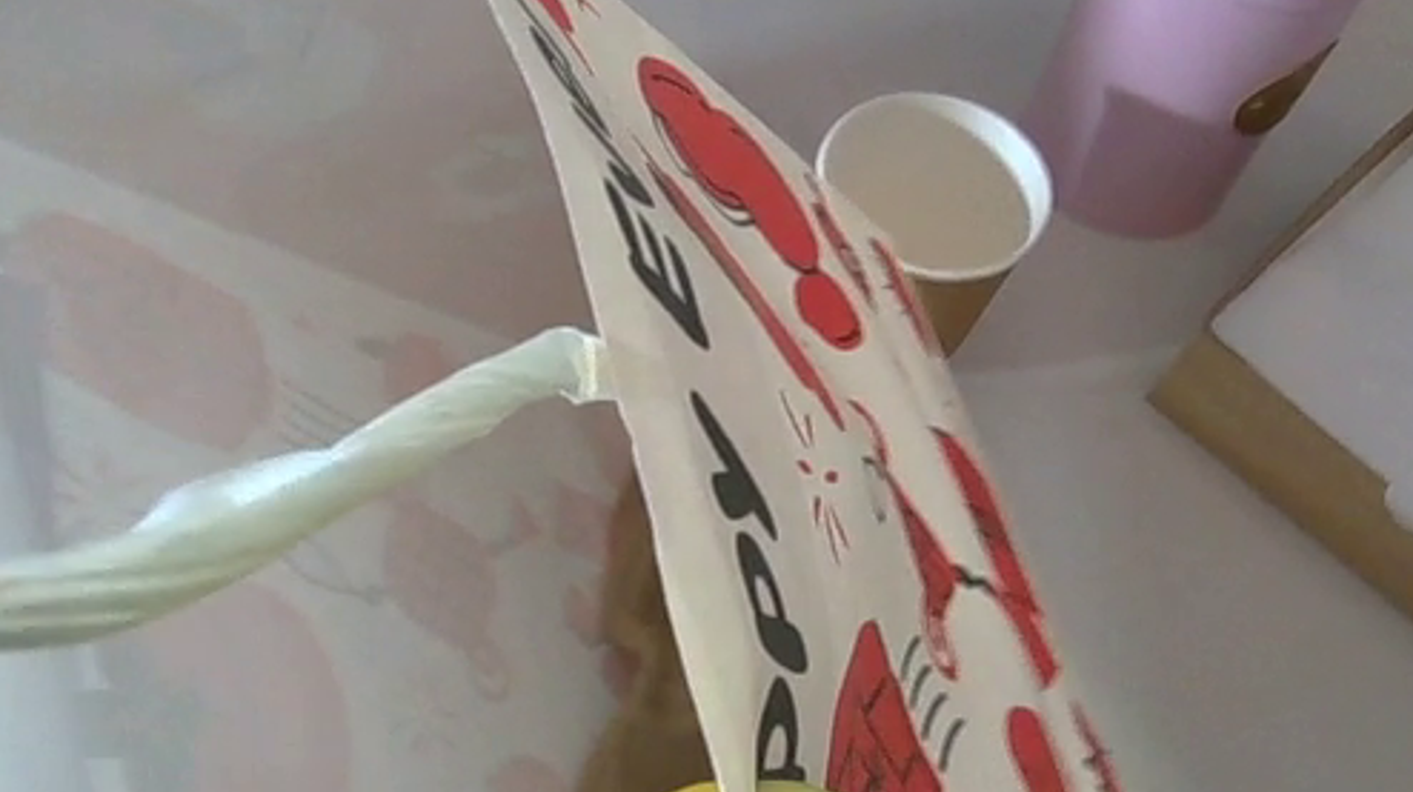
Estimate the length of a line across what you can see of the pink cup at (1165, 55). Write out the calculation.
Real span ~ 9.6 cm
Opposite edges: (1070, 16), (1287, 106)
Apparent span = sqrt((1287 - 1070)**2 + (106 - 16)**2) = 235 px
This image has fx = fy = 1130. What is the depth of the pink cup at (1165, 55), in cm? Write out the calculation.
Depth = focal length * real span / apparent span = 1130 * 9.6 / 235 = 46.2 cm
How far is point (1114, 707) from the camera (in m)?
0.41
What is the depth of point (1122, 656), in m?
0.42
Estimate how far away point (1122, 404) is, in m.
0.48
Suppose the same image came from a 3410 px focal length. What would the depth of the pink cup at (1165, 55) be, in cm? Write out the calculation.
Depth = focal length * real span / apparent span = 3410 * 9.6 / 235 = 139.3 cm
